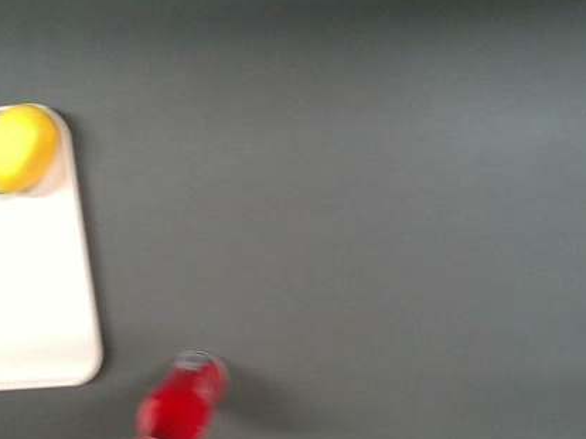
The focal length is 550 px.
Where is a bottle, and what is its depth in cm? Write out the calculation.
Pixel: (174, 412)
Edge pixels: (141, 405), (201, 434)
Apparent size = sqrt((201 - 141)**2 + (434 - 405)**2) = 67 px
Actual size ~ 5.1 cm
Distance = focal length * actual size / apparent size = 550 * 5.1 / 67 = 41.9 cm
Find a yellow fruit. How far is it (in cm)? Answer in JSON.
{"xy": [20, 140], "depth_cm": 46.0}
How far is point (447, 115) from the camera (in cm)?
47.3
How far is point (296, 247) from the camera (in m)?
0.50
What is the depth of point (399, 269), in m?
0.50
